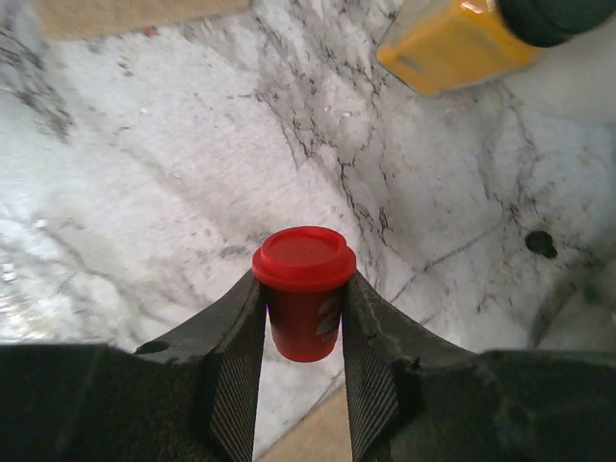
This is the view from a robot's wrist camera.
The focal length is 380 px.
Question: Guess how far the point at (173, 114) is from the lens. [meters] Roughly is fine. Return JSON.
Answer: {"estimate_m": 0.20}

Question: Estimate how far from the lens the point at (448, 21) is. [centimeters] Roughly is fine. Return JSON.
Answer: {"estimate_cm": 14}

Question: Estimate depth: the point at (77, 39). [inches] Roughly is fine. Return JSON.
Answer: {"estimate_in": 7}

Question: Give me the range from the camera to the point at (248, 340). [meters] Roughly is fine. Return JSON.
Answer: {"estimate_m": 0.10}

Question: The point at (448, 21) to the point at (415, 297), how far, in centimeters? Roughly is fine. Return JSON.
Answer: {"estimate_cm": 16}

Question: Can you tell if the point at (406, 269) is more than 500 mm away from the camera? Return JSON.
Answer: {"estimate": false}

